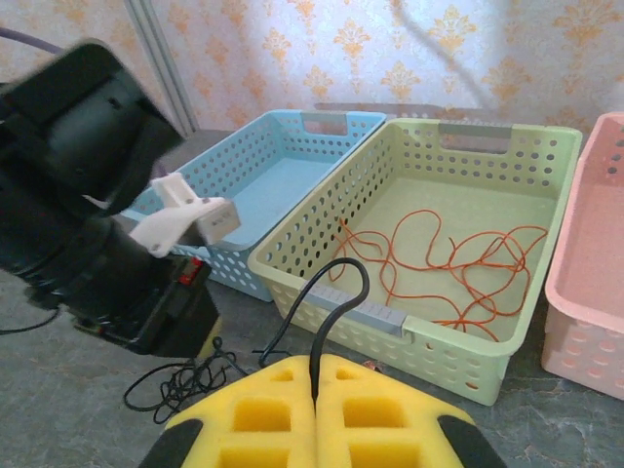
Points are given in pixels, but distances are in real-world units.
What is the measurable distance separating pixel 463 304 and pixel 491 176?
7.37 inches

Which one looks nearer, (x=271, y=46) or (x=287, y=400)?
(x=287, y=400)

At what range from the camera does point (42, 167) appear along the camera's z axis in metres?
0.18

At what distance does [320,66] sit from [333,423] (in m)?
0.62

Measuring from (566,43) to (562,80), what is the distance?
4.1cm

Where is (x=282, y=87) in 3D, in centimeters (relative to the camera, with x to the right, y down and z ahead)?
(-6.0, -25.4, 67.4)

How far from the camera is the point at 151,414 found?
313mm

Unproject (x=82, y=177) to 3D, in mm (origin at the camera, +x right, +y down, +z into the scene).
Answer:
(-116, -26, 188)

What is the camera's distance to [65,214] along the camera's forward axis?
0.653ft

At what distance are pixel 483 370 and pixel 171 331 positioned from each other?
202 millimetres

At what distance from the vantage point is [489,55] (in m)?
0.47

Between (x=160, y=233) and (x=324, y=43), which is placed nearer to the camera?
(x=160, y=233)

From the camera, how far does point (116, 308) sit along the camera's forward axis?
226 mm

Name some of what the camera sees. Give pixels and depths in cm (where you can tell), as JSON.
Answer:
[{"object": "green basket", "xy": [390, 317], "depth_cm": 24.1}, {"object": "orange-red cable", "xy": [458, 249]}, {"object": "black cable", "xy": [365, 284]}]

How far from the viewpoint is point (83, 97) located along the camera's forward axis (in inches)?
7.11

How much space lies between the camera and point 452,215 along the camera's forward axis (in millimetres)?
433

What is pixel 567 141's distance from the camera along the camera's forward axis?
1.243 ft

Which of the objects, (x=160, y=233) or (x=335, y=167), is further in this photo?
(x=335, y=167)
